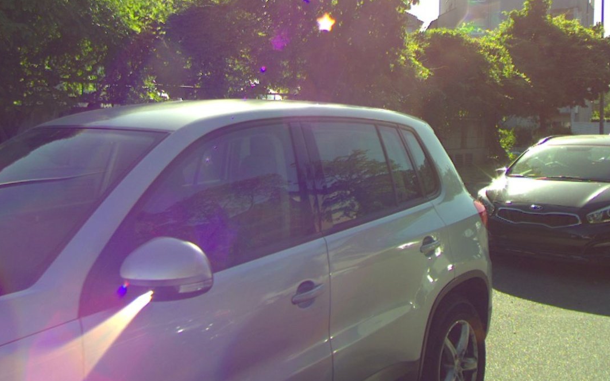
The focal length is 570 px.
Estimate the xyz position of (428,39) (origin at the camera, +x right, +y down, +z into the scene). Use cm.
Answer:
(394, -473, 1882)

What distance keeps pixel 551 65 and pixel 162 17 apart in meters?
16.8

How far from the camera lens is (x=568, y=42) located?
22.6 m

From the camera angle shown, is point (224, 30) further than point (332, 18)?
No

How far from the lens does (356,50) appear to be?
493 inches

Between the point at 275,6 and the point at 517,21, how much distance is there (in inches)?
633

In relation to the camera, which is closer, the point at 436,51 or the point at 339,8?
the point at 339,8

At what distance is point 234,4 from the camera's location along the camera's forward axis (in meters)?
11.6

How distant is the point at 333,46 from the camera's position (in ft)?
39.5

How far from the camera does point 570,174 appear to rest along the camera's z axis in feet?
23.9

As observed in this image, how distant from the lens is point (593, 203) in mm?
6460

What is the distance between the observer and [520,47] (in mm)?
22628

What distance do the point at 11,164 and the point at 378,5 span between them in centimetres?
1069

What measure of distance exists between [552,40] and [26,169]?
76.3 ft

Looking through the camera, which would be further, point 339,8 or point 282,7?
point 339,8

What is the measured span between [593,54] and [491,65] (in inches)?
235

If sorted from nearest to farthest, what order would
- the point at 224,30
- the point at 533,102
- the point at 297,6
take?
1. the point at 224,30
2. the point at 297,6
3. the point at 533,102

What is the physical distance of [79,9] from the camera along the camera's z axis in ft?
25.5

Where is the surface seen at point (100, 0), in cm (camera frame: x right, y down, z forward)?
(-318, -283, 831)

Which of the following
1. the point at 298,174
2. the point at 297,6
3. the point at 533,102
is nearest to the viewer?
the point at 298,174

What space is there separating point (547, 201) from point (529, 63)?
1735 cm

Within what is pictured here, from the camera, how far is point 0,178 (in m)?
2.45

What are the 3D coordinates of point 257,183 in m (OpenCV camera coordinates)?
(-0.32, -0.05, 3.81)
